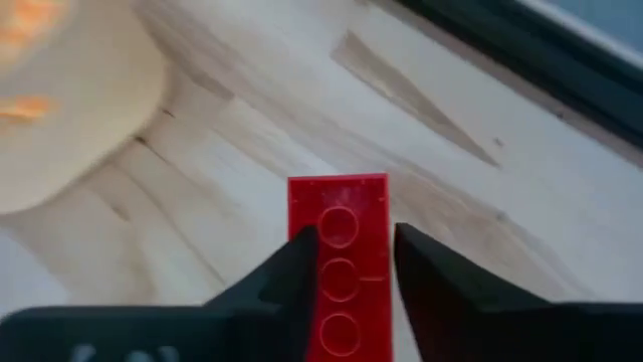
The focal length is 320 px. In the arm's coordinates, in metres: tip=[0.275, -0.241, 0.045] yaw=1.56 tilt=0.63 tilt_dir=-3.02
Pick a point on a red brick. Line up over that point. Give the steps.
Red brick: at (341, 252)
Where the gripper would land: (357, 239)
Error right in the picture ≈ -0.006 m
Error up in the picture ≈ -0.005 m
Picture right, in the arm's axes = (cos(yaw), sin(yaw)) = (cos(1.56), sin(1.56)) = (0.011, 1.000)
Picture up, in the arm's axes = (-sin(yaw), cos(yaw)) = (-1.000, 0.011)
Move = error right × picture right + error up × picture up = -0.006 × (0.011, 1.000) + (-0.005) × (-1.000, 0.011) = (0.005, -0.006) m
New position = tip + move = (0.275, -0.241) + (0.005, -0.006) = (0.280, -0.247) m
Distance to move = √(0.005² + (-0.006)²) = 0.008 m
Lined up to begin with (within 0.02 m)? 0.008 < 0.02, so yes
